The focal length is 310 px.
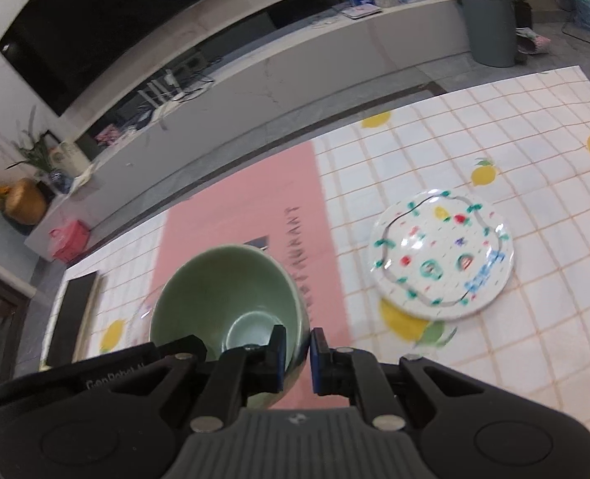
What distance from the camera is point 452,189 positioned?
0.297 metres

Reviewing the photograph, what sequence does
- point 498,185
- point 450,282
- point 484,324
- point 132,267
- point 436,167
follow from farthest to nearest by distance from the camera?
point 132,267, point 436,167, point 498,185, point 450,282, point 484,324

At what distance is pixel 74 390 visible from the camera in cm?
7.7

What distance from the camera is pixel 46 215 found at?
1.619m

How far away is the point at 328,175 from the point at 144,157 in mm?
1349

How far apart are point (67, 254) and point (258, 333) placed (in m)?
2.001

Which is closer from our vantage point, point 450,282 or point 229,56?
point 450,282

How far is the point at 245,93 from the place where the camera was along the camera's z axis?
4.170 ft

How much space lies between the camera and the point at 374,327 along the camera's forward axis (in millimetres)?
266

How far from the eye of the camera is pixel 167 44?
121.9cm

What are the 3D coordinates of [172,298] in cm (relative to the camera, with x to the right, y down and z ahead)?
(-6.9, 3.2, 16.2)

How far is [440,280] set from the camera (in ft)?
0.841

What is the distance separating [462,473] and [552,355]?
23.7 centimetres

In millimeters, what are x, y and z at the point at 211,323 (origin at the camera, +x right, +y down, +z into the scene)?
(-50, 49, 175)

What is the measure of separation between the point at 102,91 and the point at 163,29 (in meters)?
0.488

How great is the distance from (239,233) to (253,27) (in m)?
1.350

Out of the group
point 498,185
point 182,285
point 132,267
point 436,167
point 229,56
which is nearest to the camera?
point 182,285

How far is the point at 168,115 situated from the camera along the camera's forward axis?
128.7 cm

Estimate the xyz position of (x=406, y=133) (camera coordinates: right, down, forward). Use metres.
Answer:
(0.151, -0.148, 0.391)

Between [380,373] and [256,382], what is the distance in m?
0.038

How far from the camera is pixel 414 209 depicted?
0.309 m

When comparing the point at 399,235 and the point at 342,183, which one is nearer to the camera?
the point at 399,235

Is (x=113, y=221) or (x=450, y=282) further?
(x=113, y=221)
